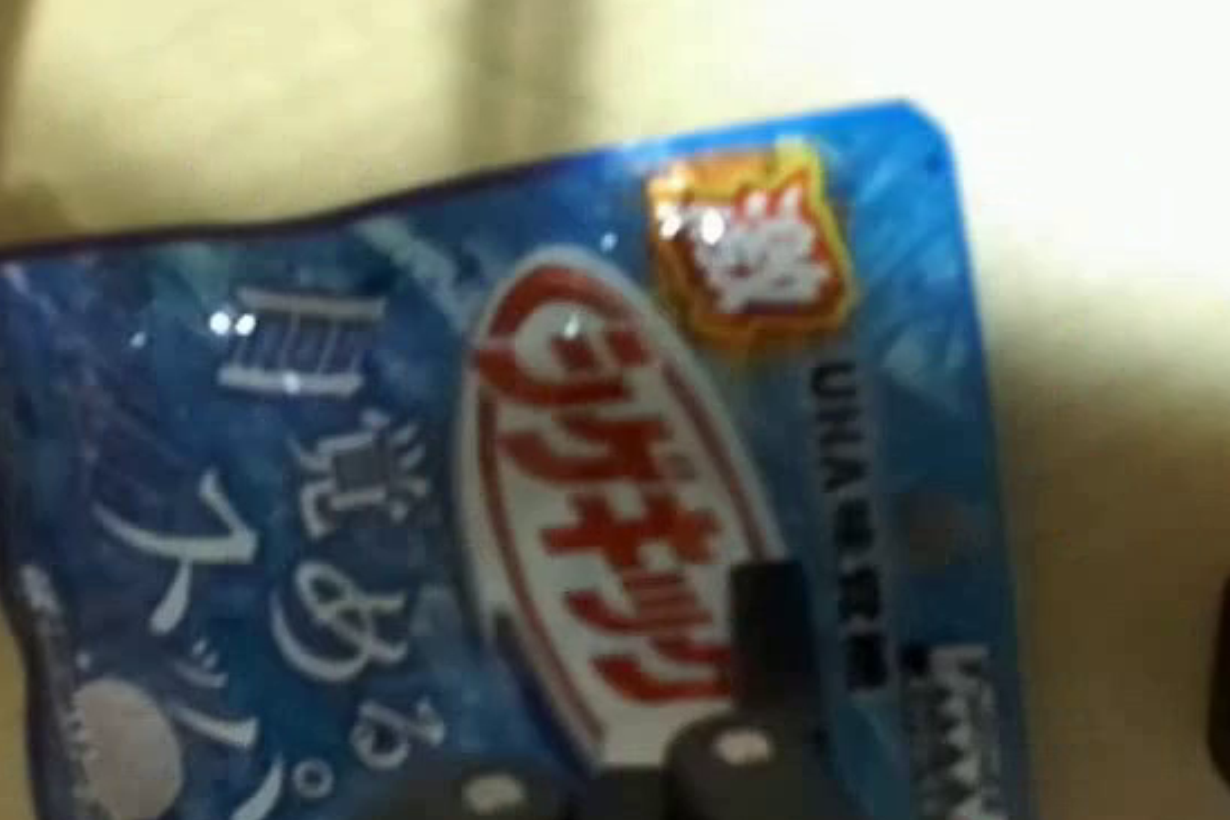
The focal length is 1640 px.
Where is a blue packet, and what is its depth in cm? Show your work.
Pixel: (373, 534)
Endpoints: (23, 661), (1000, 500)
Size in the image = √((1000 − 23)² + (661 − 500)²) = 990 px
Actual size ≈ 11.5 cm
Depth = focal length × actual size / size in the image = 1640 × 11.5 / 990 = 19.1 cm
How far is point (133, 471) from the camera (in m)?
0.188
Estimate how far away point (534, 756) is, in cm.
18.3
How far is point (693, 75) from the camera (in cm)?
17.7
